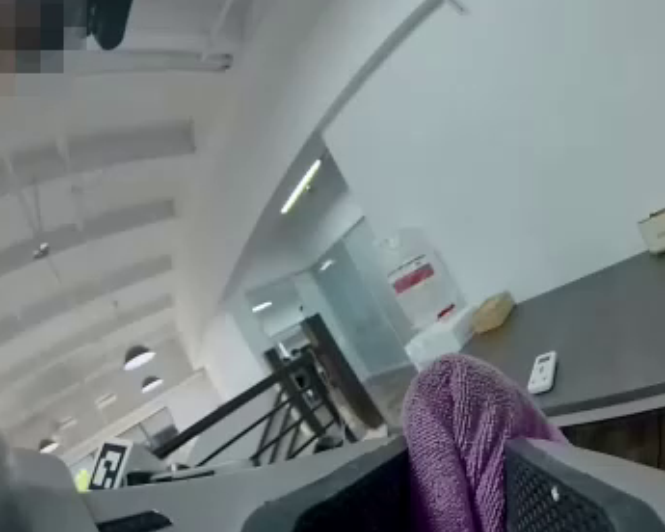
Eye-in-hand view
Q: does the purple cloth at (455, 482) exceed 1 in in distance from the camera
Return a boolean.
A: True
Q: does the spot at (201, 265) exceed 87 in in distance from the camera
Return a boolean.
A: True
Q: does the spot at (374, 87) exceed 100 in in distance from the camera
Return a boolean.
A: False
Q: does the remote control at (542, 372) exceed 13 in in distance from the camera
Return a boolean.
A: True
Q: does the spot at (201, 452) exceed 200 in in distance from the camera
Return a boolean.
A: False
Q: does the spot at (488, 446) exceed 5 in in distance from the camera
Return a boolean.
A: False
